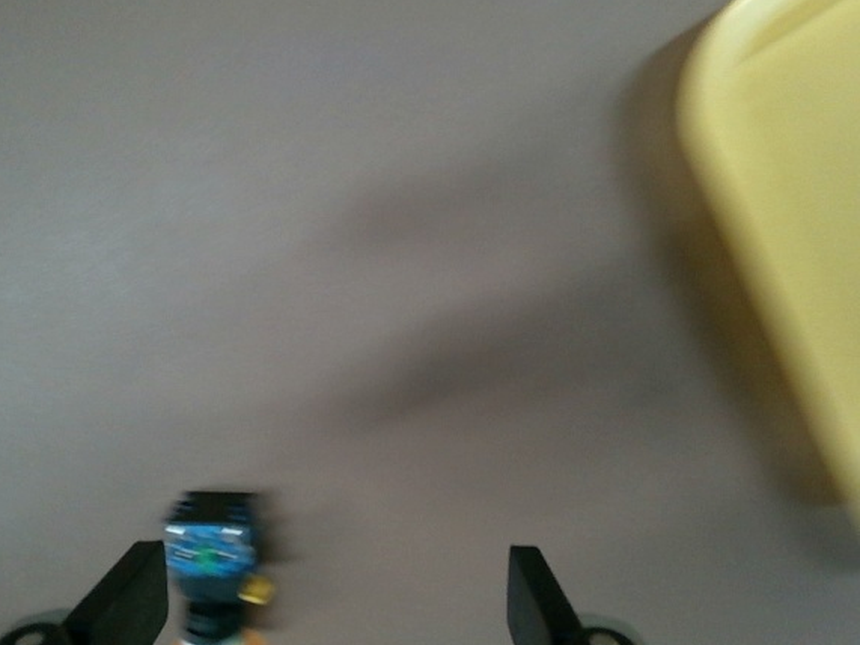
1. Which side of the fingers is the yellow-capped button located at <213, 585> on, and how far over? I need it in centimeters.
left 6.2 cm
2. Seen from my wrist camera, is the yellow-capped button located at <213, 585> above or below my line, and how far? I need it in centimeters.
down 5.5 cm
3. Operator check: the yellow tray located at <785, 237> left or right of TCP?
right
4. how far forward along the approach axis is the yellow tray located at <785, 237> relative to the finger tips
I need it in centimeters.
8.6 cm
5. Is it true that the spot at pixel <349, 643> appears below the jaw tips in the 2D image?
yes
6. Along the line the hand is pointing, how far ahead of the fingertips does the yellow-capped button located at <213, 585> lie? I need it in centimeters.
8.5 cm
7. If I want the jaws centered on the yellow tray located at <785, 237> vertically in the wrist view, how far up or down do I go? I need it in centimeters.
up 9.5 cm
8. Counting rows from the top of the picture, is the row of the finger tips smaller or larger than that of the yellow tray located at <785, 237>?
larger
